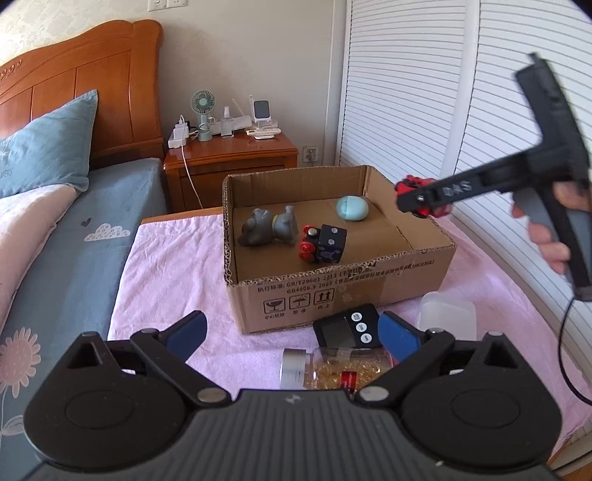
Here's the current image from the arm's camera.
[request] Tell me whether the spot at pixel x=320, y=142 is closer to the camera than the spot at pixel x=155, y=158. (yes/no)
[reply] No
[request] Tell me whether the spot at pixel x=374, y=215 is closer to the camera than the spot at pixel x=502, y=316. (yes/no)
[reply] No
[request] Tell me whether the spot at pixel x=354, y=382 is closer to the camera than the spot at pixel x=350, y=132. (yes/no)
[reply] Yes
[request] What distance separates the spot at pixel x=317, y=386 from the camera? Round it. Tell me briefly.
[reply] About 8 inches.
